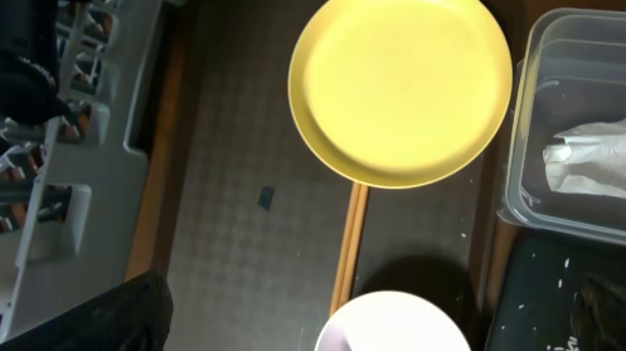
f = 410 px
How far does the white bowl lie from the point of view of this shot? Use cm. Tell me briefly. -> 33.8cm.
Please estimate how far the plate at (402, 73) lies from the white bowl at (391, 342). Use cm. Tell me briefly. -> My estimate is 22.9cm.
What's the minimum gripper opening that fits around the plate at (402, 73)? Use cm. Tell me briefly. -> About 18.7cm across.
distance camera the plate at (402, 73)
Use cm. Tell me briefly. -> Maybe 36.0cm.
